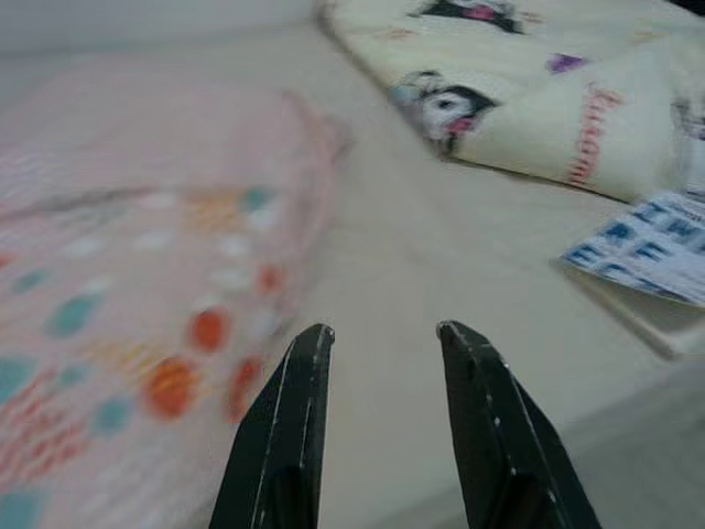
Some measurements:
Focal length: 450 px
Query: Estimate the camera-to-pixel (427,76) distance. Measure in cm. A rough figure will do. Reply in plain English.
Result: Close to 69 cm.
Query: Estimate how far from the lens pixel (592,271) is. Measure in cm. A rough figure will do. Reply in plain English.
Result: The camera is 48 cm from pixel (592,271).
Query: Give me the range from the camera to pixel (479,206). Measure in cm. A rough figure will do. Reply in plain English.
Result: Around 57 cm.
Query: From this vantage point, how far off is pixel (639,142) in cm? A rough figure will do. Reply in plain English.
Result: That's 56 cm.
